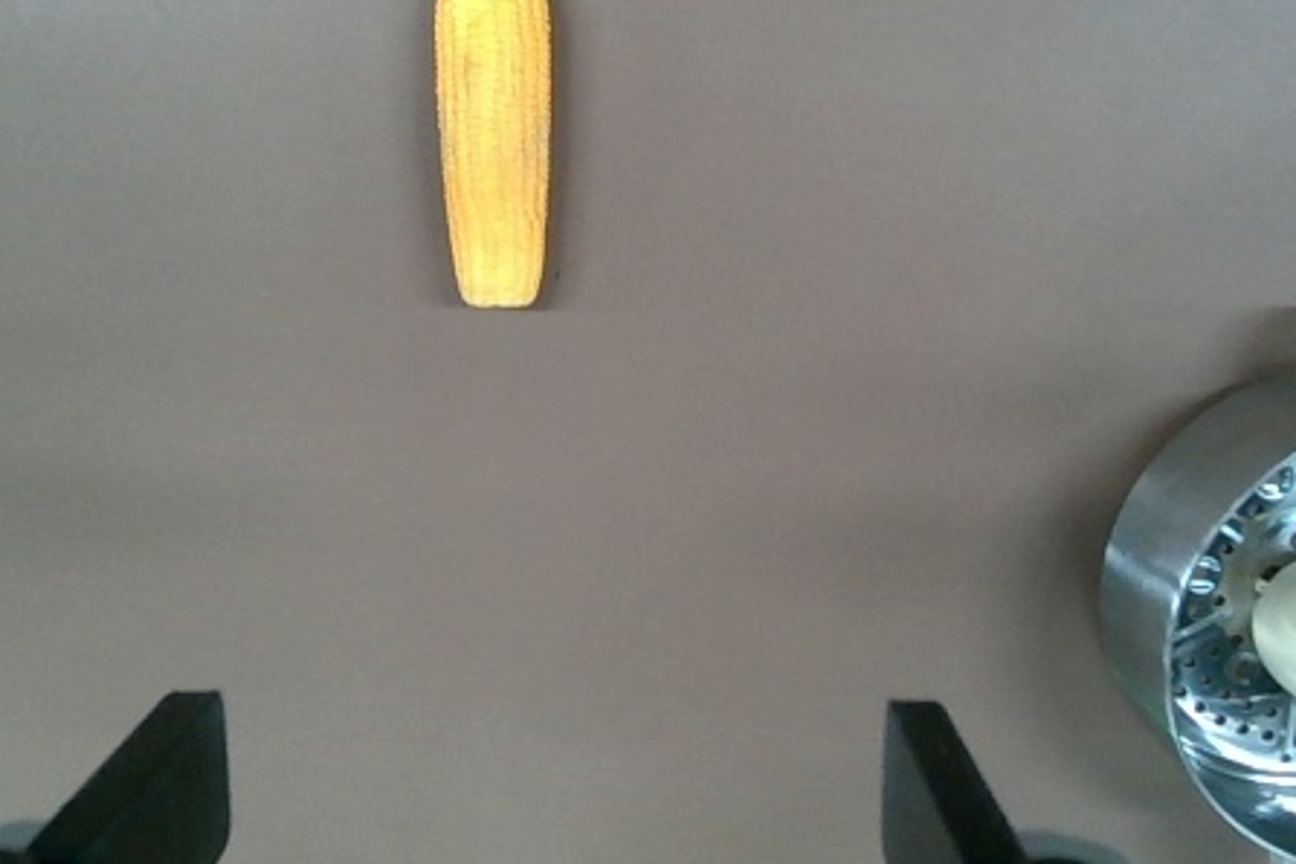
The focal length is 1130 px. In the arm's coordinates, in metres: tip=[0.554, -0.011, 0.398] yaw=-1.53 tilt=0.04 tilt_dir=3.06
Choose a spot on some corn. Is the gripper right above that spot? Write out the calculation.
Corn: pixel (494, 7)
Going straight down, the gripper lands at: (614, 308)
Error right in the image ≈ -0.049 m
Error up in the image ≈ 0.142 m
Image right, in the arm's axes = (cos(yaw), sin(yaw)) = (cos(-1.53), sin(-1.53)) = (0.041, -0.999)
Image up, in the arm's axes = (-sin(yaw), cos(yaw)) = (0.999, 0.041)
Move = error right * image right + error up * image up = -0.049 * (0.041, -0.999) + 0.142 * (0.999, 0.041) = (0.140, 0.055) m
New position = tip + move = (0.554, -0.011) + (0.140, 0.055) = (0.694, 0.044) m
Length of the move = sqrt(0.140^2 + 0.055^2) = 0.150 m
Lined up (within 0.02 m)? 0.150 >= 0.02, so no
